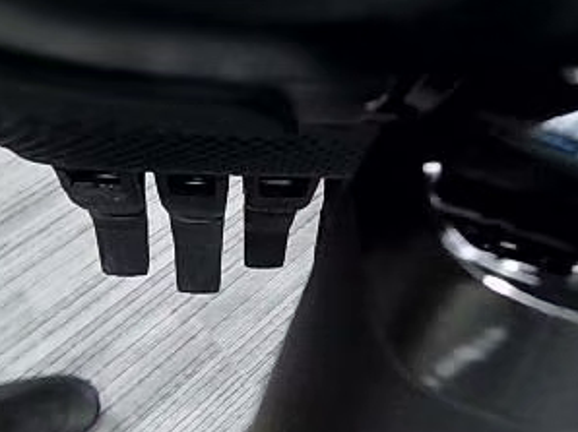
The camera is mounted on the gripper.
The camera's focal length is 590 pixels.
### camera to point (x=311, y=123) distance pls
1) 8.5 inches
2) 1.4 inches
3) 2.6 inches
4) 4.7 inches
3

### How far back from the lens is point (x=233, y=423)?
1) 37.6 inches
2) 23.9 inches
2

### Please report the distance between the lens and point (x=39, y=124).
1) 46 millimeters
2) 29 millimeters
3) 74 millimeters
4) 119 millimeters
3

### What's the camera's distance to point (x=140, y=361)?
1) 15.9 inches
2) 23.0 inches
2

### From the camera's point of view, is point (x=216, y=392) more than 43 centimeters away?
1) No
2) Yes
2

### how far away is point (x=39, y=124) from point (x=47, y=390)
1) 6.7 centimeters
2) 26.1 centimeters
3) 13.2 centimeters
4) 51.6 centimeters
4

